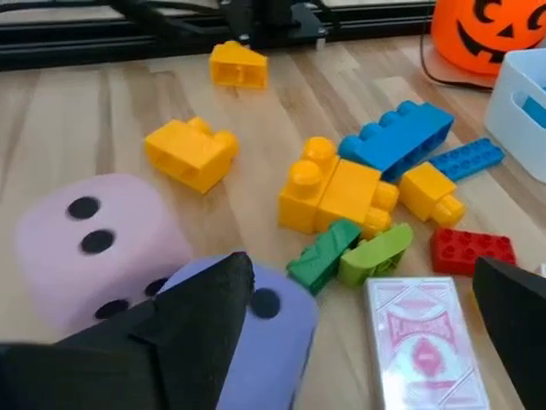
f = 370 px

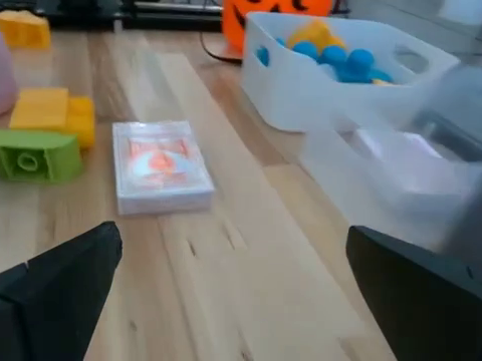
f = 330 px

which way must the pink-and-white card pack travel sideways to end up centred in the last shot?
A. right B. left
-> A
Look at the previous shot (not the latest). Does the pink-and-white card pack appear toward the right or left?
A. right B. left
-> A
